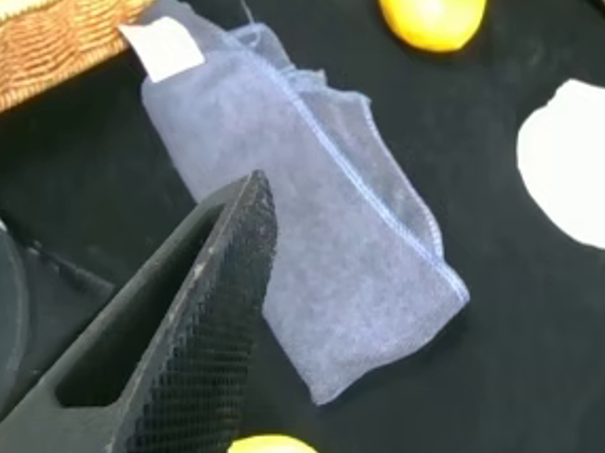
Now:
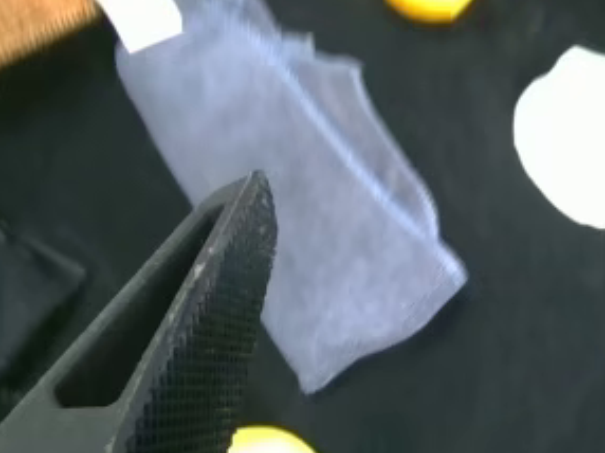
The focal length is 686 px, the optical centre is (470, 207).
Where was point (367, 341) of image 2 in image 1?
[374, 355]
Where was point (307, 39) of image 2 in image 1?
[319, 73]
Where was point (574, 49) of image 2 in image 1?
[571, 82]
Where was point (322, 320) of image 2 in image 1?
[332, 334]
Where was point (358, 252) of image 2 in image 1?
[367, 271]
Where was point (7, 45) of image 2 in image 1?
[43, 80]
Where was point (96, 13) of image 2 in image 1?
[124, 50]
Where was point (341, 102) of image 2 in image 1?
[351, 129]
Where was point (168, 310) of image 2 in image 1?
on the gripper
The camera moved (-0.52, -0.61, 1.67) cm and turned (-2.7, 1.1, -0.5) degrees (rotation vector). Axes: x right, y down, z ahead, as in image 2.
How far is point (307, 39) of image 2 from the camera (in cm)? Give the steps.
Match in image 1: (319, 73)
Lens distortion: small
Without the rotation = (319, 73) rotated by (2.7, -1.1, 0.5) degrees = (305, 37)
Disparity in x = 305 − 307 = -2 px, too small to triangulate
Depth by eye ≈ 36.4 cm
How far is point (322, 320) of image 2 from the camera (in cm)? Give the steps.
Match in image 1: (332, 334)
Lens distortion: small
Without the rotation = (332, 334) rotated by (2.7, -1.1, 0.5) degrees = (318, 300)
Disparity in y = 300 − 320 = -20 px
Pixels from centre = 300 − 207 = 93 px
Depth = (focal length × move down − pixels from centre × move ahead) ÷ disparity = (686 × (-0.61) − 93 × 1.67) ÷ (-20) = (-418.46 − 155.31) ÷ (-20) = -573.77 ÷ (-20) = 28.7 cm
